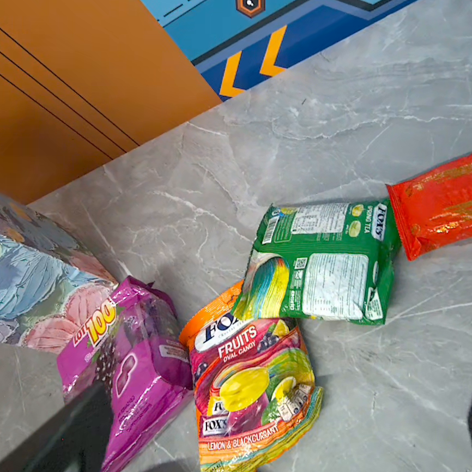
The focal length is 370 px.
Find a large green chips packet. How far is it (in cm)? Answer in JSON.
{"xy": [324, 252], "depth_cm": 36.7}
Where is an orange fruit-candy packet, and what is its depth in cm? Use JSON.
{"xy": [448, 205], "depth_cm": 34.4}
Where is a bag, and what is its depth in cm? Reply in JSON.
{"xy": [259, 398], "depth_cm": 32.2}
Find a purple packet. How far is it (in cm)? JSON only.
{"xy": [124, 350], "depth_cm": 39.4}
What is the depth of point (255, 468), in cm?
31.6
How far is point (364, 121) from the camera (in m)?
0.471
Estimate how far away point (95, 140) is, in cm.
72.5
